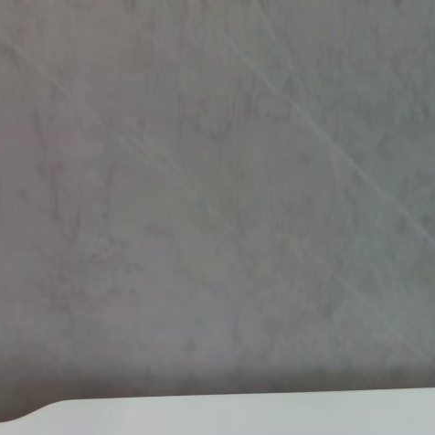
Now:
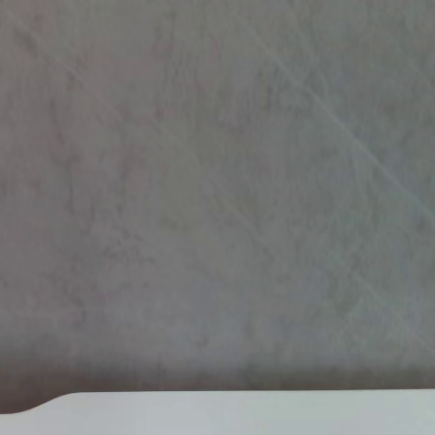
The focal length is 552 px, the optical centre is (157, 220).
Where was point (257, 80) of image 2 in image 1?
[236, 88]
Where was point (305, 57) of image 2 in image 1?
[283, 65]
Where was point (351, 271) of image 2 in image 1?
[334, 274]
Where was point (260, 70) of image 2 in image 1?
[239, 79]
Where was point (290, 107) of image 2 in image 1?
[269, 114]
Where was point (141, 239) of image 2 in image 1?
[127, 246]
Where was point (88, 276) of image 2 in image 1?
[75, 283]
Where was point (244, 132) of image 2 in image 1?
[225, 139]
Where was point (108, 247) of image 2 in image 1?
[94, 254]
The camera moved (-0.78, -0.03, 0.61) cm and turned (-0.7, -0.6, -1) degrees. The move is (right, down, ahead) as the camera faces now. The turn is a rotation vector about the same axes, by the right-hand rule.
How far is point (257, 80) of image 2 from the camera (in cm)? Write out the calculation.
In image 1: (236, 88)
Lens distortion: small
With the camera's turn undone = (236, 88) rotated by (0.7, 0.6, 1) degrees = (245, 82)
Disparity in x = 245 − 257 = -12 px
Pixels from centre = 245 − 157 = 88 px
Depth = (focal length × move right − pixels from centre × move ahead) / disparity = (552 × (-0.78) − 88 × 0.61) / (-12) = (-430.56 − 53.68) / (-12) = -484.24 / (-12) = 40.4 cm
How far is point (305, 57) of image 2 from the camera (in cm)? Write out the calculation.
In image 1: (283, 65)
Lens distortion: small
With the camera's turn undone = (283, 65) rotated by (0.7, 0.6, 1) degrees = (292, 60)
Disparity in x = 292 − 305 = -13 px
Pixels from centre = 292 − 157 = 135 px
Depth = (focal length × move right − pixels from centre × move ahead) / disparity = (552 × (-0.78) − 135 × 0.61) / (-13) = (-430.56 − 82.35) / (-13) = -512.91 / (-13) = 39.5 cm
